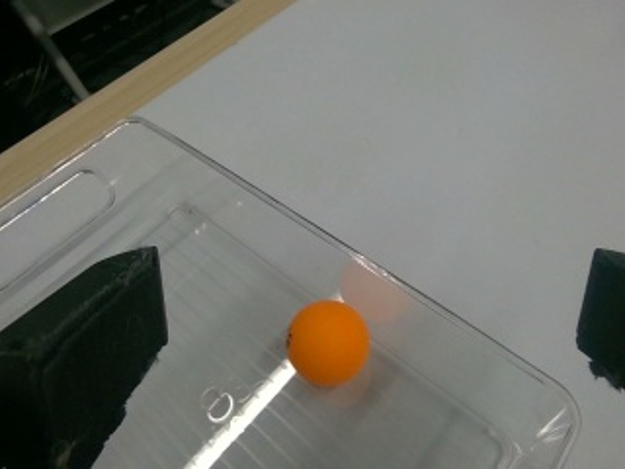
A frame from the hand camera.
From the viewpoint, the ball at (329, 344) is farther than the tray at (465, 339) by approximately 3.9 centimetres.
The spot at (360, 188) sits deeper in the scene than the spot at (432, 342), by 7.2 centimetres.
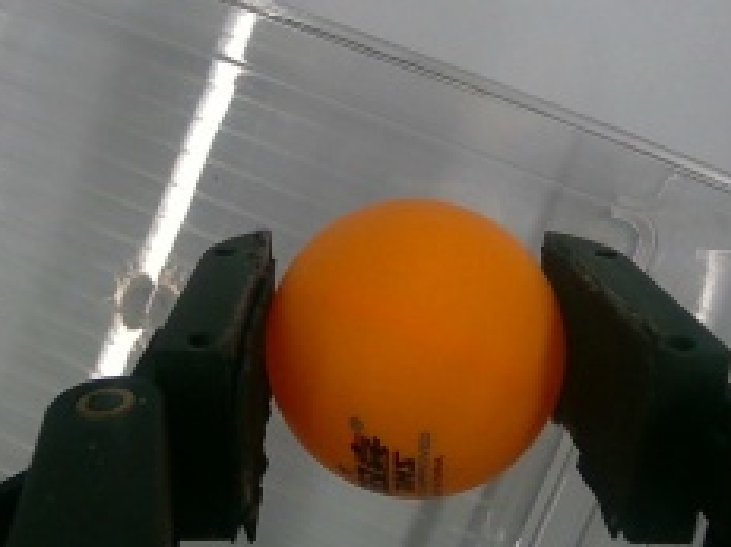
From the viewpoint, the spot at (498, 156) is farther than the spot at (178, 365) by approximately 12.2 centimetres.
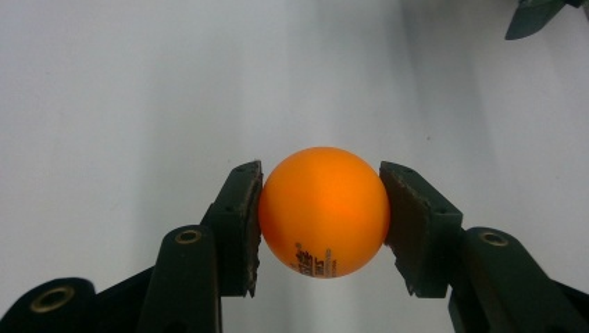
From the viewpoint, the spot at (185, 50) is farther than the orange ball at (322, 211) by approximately 18.0 centimetres.
